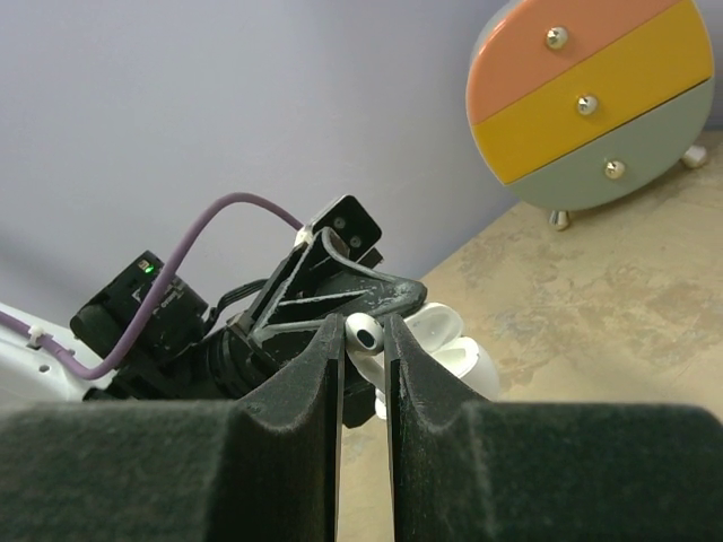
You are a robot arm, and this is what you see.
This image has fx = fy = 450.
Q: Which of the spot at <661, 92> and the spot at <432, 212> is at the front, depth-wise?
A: The nearer one is the spot at <661, 92>.
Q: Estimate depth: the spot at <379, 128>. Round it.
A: It's about 0.65 m away.
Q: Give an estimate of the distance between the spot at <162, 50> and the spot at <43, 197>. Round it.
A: Straight line: 0.25 m.
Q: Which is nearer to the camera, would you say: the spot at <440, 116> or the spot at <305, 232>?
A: It looks like the spot at <305, 232> is nearer.
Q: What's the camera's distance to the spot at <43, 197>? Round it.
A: Around 0.59 m.
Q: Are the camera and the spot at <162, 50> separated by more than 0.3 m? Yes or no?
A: Yes
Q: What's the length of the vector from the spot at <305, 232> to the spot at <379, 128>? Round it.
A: approx 0.40 m
